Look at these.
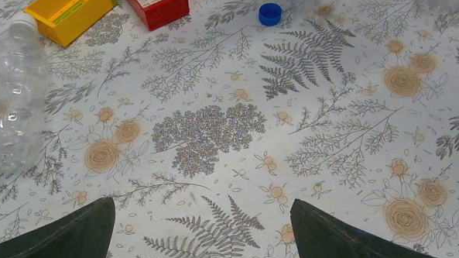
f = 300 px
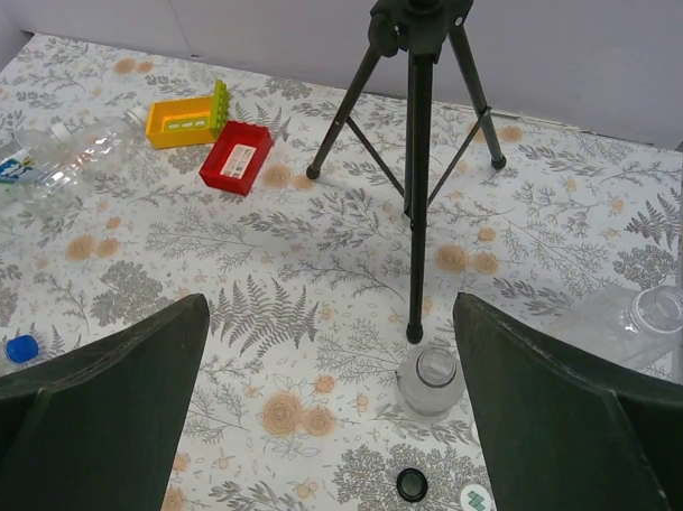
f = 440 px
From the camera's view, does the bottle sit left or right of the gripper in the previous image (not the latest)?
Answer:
left
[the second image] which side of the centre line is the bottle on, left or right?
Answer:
right
